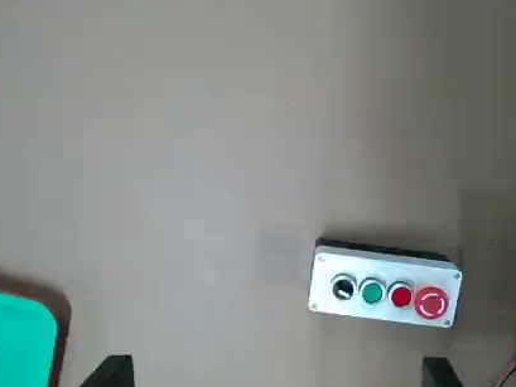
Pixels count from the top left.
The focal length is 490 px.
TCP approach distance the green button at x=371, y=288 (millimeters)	391
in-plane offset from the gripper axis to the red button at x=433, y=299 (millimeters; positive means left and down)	[-143, 103]
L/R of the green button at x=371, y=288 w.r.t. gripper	right
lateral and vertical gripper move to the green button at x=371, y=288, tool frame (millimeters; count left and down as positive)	[-74, 92]
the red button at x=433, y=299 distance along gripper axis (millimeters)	384
